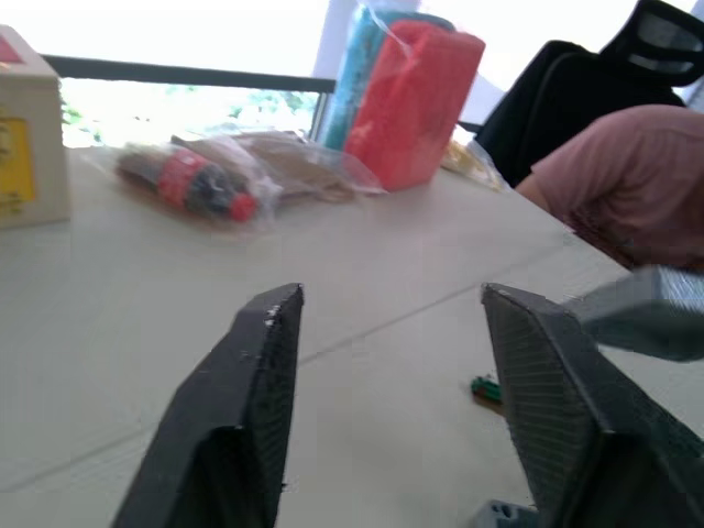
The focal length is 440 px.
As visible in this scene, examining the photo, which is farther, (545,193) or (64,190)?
(545,193)

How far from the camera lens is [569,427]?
0.204 ft

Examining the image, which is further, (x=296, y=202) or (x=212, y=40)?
(x=212, y=40)

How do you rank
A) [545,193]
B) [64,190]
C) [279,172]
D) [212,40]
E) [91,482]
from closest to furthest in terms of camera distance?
[91,482], [64,190], [279,172], [212,40], [545,193]

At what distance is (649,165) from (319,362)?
80.4 centimetres

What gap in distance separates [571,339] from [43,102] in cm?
40.9

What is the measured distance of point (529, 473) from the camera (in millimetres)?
76

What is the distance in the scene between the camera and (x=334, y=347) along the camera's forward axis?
358 millimetres

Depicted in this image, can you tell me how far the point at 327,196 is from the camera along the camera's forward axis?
56.0 cm

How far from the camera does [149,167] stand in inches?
16.55

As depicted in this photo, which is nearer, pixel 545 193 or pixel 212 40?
pixel 212 40

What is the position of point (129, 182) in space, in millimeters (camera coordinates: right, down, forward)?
(-226, -81, 432)

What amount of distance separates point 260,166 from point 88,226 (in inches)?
7.41

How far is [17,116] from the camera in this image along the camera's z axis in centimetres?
33.0

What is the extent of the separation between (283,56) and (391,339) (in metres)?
0.650

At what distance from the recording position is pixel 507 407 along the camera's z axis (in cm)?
8.7

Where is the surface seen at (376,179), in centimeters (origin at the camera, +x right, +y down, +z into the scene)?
(3.3, -11.8, 61.7)

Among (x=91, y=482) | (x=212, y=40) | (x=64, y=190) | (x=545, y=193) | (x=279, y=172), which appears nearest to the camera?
(x=91, y=482)

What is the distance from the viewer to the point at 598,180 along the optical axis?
2.778 ft

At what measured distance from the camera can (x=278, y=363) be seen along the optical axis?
0.241ft

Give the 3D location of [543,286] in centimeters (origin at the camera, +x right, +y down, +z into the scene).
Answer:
(24.0, 3.0, 54.4)

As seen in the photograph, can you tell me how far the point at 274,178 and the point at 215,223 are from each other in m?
0.101

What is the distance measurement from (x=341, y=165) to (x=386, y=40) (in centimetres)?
16.2
